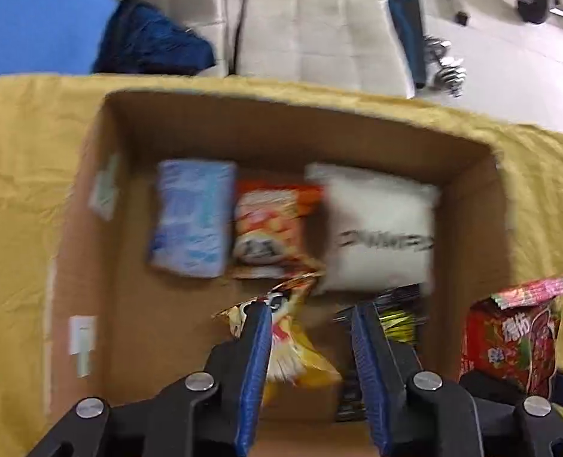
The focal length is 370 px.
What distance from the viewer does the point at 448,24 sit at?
1.465 meters

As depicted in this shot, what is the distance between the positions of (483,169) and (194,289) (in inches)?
10.98

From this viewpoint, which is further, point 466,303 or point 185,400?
point 466,303

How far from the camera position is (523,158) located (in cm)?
40.3

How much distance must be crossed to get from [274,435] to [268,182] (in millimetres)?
214

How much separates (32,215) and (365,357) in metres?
0.365

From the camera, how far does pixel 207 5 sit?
73.2 cm

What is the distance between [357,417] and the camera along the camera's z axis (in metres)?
0.297

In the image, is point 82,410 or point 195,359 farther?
point 195,359

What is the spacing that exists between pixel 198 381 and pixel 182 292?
0.810ft

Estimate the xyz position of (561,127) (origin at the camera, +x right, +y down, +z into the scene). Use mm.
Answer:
(1390, -499, 1376)

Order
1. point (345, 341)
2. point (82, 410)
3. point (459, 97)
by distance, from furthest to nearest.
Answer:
point (459, 97) > point (345, 341) > point (82, 410)

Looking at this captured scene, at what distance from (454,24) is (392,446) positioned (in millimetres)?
1956

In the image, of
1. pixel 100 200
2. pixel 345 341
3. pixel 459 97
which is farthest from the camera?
pixel 459 97

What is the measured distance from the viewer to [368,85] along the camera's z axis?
2.557ft

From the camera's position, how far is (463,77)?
49.69 inches

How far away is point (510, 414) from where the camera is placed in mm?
65

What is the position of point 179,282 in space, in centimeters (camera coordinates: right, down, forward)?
(-9.2, 4.9, 31.8)

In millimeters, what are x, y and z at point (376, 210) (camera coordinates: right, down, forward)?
(77, -14, 290)

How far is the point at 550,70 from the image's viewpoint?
1491 millimetres

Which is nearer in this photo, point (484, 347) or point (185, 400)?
point (185, 400)

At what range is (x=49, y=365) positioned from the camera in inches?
7.64

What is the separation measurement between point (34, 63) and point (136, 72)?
0.740 ft
